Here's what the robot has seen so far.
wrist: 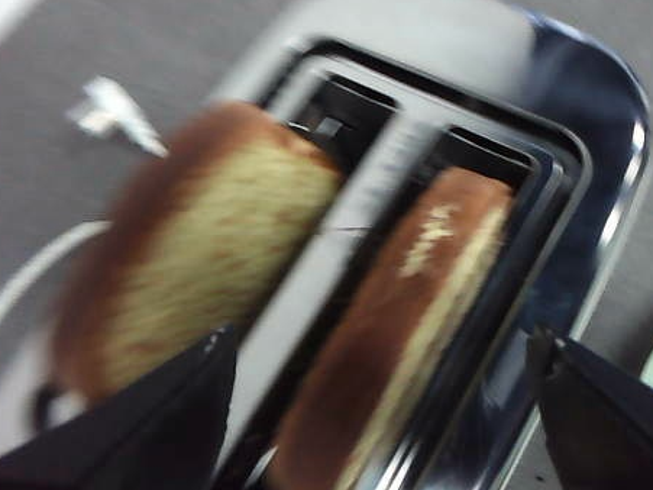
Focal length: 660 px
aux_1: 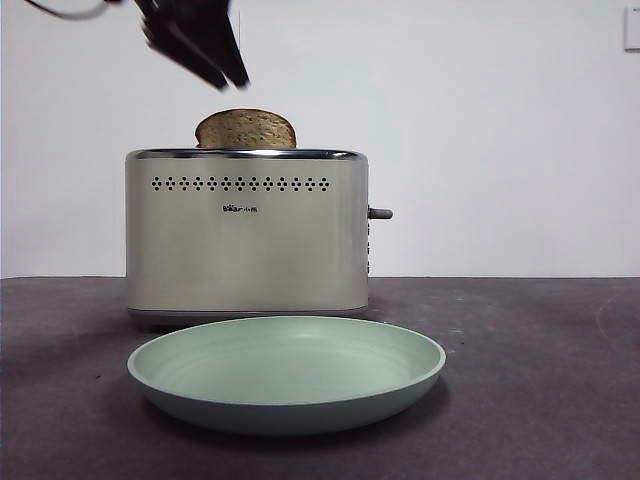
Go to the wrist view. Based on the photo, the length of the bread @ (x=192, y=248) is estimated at 10 cm.
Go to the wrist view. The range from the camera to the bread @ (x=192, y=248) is 21 cm.
